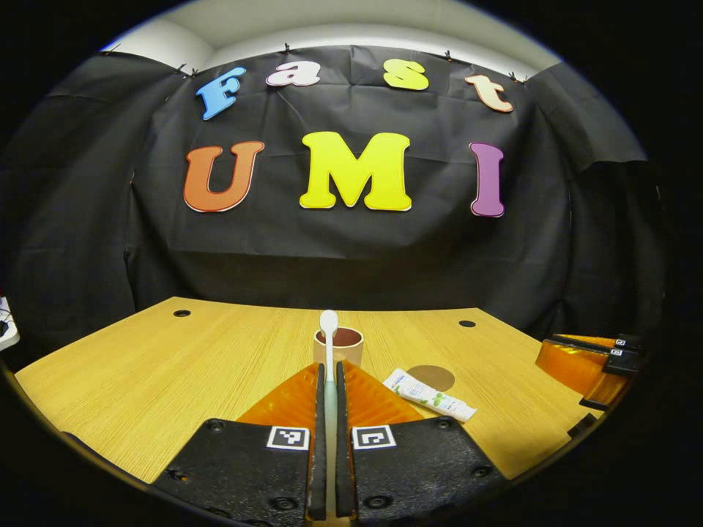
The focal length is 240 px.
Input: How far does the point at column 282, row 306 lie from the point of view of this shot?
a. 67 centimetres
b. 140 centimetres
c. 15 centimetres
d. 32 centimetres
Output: a
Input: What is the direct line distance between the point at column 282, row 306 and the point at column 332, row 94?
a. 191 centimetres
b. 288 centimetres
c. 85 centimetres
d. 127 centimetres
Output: c
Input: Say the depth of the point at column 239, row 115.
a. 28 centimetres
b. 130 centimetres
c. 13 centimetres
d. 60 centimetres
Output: d
